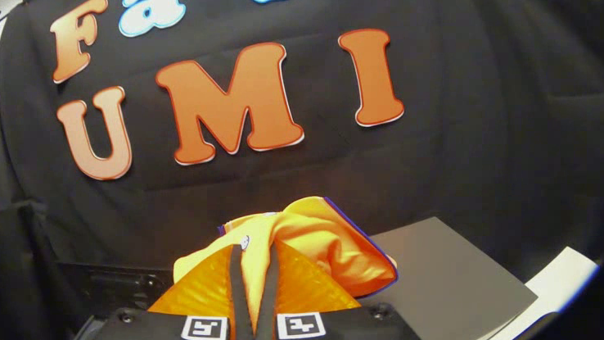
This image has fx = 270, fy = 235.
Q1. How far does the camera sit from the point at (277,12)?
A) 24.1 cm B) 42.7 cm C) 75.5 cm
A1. C

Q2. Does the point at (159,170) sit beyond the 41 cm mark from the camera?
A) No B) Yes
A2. B

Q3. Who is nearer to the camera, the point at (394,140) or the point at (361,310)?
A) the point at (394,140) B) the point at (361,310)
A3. B

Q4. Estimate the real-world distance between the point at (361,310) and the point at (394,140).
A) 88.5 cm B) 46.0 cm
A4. A

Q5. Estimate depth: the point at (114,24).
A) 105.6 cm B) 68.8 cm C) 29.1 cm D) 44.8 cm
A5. B

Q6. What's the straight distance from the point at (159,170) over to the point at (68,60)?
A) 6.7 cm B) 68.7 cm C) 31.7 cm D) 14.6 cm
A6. B

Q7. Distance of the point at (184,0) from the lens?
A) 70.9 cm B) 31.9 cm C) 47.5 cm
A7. A

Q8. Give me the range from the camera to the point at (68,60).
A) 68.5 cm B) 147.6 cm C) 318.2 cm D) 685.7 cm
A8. A

